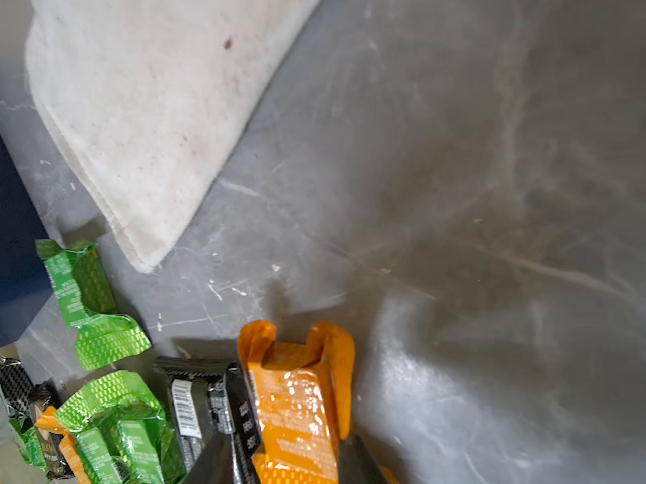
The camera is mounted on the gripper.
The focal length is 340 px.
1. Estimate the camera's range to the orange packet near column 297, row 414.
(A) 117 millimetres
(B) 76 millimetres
(A)
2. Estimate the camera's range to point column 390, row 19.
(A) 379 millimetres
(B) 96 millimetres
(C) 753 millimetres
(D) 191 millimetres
(B)
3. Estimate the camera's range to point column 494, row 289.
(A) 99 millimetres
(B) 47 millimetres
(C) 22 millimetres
(A)
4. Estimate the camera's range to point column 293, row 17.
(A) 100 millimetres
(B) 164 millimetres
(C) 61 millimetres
(A)
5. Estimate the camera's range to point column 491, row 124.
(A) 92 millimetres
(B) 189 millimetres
(A)
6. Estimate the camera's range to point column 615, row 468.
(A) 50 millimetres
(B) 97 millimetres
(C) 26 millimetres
(B)
